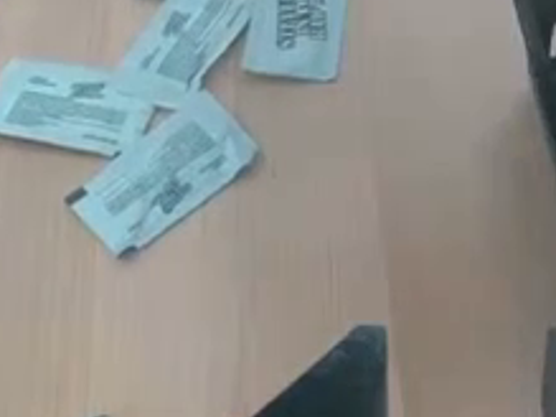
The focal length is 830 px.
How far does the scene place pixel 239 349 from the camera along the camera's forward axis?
0.256m

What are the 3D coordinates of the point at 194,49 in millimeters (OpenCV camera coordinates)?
(-30, -60, 320)

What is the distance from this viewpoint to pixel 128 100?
1.020 ft

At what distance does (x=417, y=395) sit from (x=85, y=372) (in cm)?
10.3

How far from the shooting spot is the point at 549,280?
9.88 inches

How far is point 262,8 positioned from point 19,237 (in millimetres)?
124

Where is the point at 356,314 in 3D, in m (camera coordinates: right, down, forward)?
(0.025, 0.033, 0.256)

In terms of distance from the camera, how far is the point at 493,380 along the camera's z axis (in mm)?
238

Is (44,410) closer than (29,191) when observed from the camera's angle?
Yes

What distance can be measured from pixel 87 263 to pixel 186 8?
11.3cm

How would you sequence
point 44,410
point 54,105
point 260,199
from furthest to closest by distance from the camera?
point 54,105
point 260,199
point 44,410

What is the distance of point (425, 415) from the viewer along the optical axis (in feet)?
0.774

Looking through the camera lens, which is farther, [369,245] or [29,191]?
[29,191]

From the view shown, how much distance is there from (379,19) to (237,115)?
6.8 cm

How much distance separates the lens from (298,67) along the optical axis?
308 millimetres

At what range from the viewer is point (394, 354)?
0.247m

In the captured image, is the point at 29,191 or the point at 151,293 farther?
the point at 29,191

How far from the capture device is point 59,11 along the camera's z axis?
34.0 cm

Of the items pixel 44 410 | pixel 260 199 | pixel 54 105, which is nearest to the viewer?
pixel 44 410

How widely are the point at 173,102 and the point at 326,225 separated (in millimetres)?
77

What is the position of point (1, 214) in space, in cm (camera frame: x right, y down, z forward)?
(-9.3, 0.3, 29.4)

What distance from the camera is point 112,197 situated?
29.0cm

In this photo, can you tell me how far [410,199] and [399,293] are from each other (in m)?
0.035
